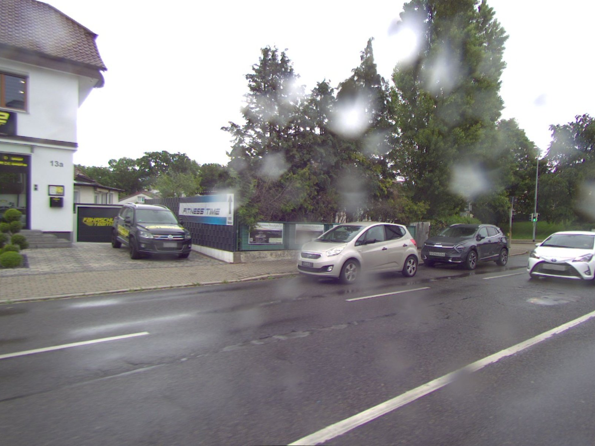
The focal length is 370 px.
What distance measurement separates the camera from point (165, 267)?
10180mm

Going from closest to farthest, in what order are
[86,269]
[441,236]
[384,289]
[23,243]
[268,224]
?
[384,289], [86,269], [23,243], [268,224], [441,236]

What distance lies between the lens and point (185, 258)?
11.5m

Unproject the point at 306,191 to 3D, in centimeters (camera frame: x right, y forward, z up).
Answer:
(34, 1444, 118)

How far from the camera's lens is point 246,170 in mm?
13330

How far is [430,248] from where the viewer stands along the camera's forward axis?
13729 millimetres

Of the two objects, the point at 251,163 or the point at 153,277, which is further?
the point at 251,163

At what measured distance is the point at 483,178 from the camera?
26632 millimetres

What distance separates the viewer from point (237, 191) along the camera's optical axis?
44.1 ft

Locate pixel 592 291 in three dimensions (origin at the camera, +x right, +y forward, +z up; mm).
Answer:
(7099, 8894, -1576)

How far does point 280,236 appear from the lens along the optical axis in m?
13.2

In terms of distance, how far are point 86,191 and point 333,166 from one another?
76.9 ft

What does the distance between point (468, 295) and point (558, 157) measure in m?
56.9

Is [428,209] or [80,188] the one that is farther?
[80,188]

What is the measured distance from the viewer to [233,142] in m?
13.6

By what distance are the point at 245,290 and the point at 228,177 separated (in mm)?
5106

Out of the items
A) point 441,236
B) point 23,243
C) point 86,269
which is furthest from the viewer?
point 441,236

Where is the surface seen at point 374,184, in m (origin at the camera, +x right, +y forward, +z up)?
(3.63, 17.33, 1.72)

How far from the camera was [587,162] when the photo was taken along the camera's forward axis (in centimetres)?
5081

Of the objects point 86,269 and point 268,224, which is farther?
point 268,224

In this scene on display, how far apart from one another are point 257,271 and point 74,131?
9.60m

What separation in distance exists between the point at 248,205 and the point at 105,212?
12.9 metres

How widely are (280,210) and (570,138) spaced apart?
57159mm
